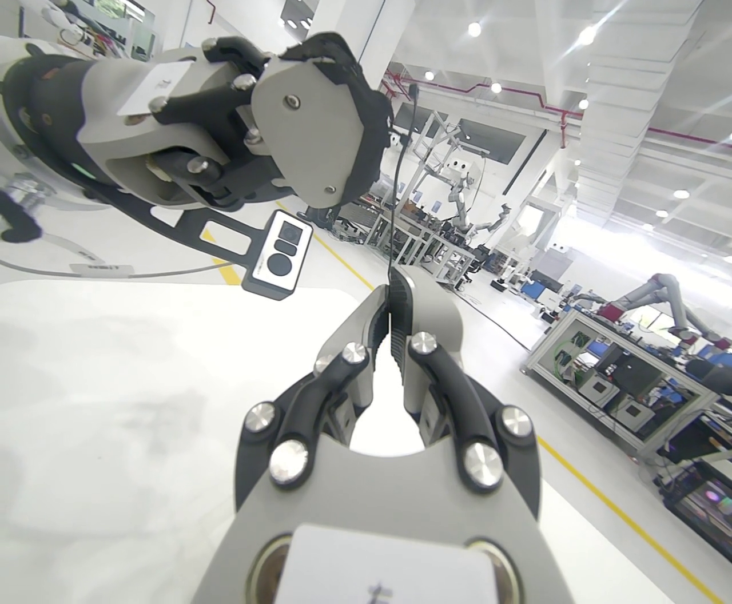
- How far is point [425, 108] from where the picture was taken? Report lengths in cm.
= 650.6
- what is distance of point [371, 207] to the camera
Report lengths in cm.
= 442.0
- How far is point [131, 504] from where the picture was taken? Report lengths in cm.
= 20.2
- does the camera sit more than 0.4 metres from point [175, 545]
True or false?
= false
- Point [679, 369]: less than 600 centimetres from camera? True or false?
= true
